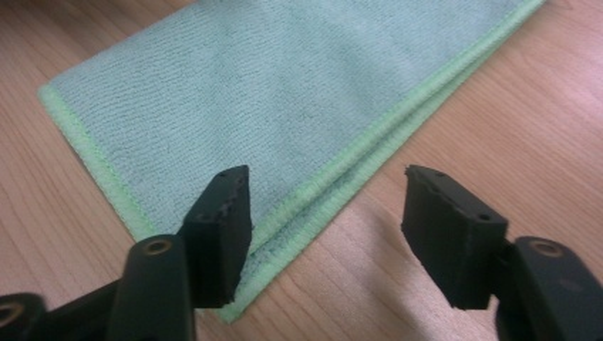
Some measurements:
Operator: Of the surface at (383, 321) and the cloth at (285, 100), which one is farther from the camera?
Robot: The cloth at (285, 100).
Operator: Is it the surface at (46, 118) or the surface at (319, 301) that's closer to the camera?
Robot: The surface at (319, 301).
Operator: what's the real distance the cloth at (285, 100) to the surface at (492, 128)
Robot: 93 mm.
Operator: Quick one: depth of the surface at (105, 216)?
Robot: 123 mm.
Operator: Estimate the distance between the camera and the surface at (305, 296).
Robot: 109 mm.
Operator: Camera-to-surface at (492, 128) range?
Robot: 137 mm.
Operator: What depth would a depth sensor at the camera report for the surface at (393, 81)?
Robot: 139 mm.
